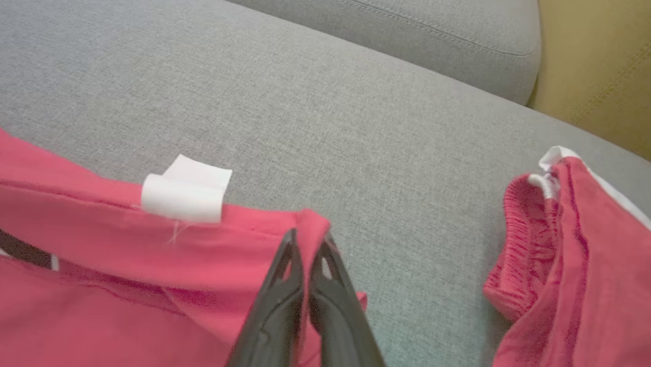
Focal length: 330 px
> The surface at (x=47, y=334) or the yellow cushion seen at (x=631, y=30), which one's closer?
surface at (x=47, y=334)
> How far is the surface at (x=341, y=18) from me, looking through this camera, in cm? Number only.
48.2
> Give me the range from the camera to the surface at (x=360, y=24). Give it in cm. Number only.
48.0
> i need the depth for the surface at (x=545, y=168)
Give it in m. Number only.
0.199
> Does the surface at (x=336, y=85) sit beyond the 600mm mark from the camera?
no
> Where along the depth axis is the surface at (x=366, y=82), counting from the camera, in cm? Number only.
28.4
